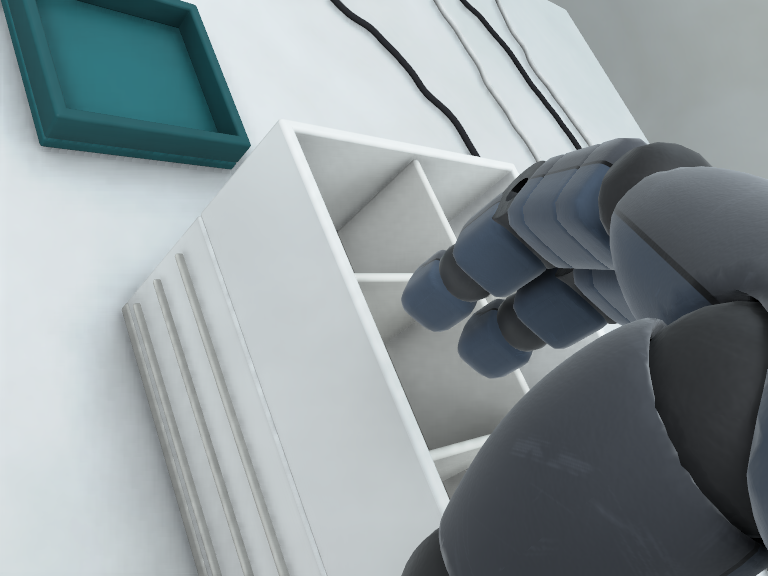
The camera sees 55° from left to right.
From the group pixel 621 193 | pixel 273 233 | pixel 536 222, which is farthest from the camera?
pixel 273 233

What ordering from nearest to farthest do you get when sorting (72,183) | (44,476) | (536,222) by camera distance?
(536,222) < (44,476) < (72,183)

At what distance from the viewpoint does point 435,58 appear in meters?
0.828

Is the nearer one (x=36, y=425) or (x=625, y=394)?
(x=625, y=394)

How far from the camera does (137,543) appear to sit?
335mm

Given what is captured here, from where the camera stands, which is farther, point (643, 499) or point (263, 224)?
point (263, 224)

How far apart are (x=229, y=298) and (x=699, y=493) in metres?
0.277

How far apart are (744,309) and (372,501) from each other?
8.28 inches

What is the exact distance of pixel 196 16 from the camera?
1.731 ft

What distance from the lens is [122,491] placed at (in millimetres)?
343

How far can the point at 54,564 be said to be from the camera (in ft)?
1.011

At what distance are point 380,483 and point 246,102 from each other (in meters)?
0.381

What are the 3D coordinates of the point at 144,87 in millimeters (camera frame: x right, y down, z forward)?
(-158, -132, 484)

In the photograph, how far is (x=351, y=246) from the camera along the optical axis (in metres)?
0.389

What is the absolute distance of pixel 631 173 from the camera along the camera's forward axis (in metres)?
0.111

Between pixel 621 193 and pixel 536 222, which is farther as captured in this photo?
pixel 536 222

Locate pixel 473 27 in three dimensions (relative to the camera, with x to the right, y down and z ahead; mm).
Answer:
(117, -340, 957)

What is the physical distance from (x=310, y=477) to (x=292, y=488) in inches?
0.52

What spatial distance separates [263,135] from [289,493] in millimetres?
328

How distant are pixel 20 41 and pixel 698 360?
462 mm

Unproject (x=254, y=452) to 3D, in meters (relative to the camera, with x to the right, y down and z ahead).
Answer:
(-0.055, 0.070, 0.312)

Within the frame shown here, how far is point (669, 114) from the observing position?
1.407 m

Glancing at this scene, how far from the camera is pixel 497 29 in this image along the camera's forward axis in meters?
1.013
